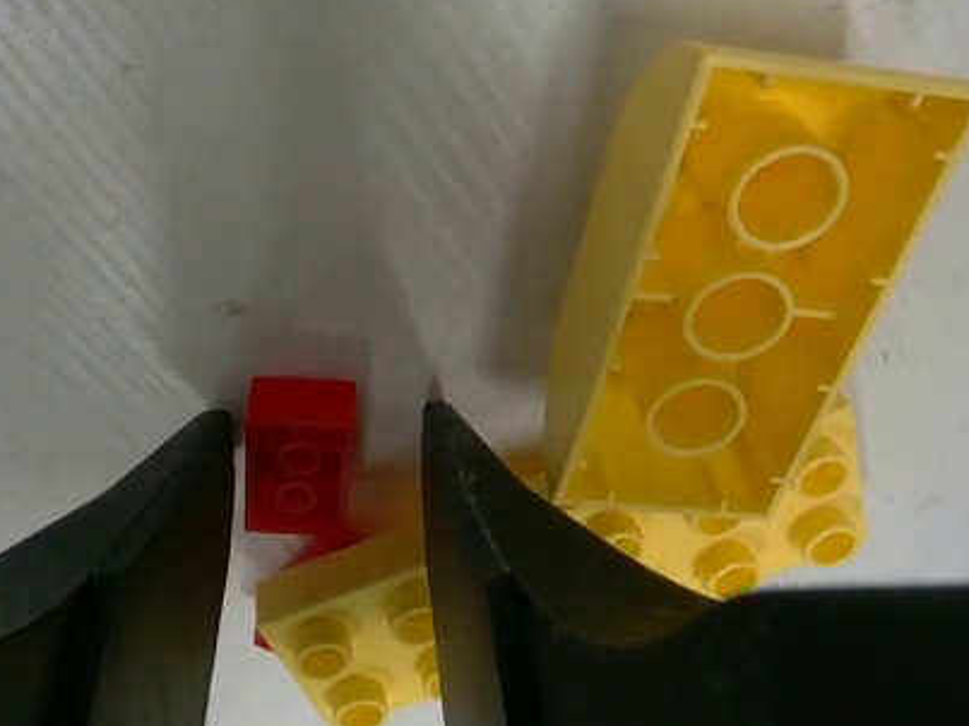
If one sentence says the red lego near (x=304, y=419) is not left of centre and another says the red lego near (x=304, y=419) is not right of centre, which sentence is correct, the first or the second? the second
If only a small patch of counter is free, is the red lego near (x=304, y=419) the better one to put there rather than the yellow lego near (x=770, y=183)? yes
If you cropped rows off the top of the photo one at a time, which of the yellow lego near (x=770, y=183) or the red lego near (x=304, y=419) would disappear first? the yellow lego
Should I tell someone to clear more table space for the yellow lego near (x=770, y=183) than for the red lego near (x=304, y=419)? yes
